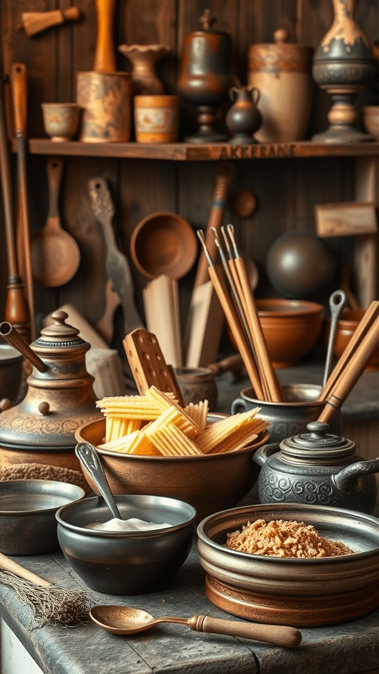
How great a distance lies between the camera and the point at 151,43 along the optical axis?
2707 mm

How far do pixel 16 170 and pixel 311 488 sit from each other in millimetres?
1745

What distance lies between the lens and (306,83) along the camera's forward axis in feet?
8.86

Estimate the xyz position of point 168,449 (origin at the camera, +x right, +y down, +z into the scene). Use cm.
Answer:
(-3, 15, 122)

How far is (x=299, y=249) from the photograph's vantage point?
2.80 meters

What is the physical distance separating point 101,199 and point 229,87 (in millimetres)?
504

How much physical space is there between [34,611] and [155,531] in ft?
0.54

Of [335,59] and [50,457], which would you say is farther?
[335,59]

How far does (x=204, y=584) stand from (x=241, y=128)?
169 centimetres

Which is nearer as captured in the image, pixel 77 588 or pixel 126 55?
pixel 77 588

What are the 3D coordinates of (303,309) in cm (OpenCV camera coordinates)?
(35, -9, 278)

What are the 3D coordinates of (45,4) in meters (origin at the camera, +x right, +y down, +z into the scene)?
(-0.41, -0.95, 2.57)

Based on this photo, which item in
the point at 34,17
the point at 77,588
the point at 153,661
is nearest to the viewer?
the point at 153,661

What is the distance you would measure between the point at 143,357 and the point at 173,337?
1139 millimetres

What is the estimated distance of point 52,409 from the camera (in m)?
1.43

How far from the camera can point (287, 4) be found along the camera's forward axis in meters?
2.83

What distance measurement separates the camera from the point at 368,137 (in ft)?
8.63

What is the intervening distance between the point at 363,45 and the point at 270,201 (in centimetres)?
59

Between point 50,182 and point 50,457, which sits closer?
point 50,457

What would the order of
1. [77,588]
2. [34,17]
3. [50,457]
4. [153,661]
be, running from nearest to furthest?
1. [153,661]
2. [77,588]
3. [50,457]
4. [34,17]

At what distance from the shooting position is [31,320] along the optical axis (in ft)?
8.52

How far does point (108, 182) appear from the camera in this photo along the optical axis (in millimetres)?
2752

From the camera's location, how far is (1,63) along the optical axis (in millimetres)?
2549
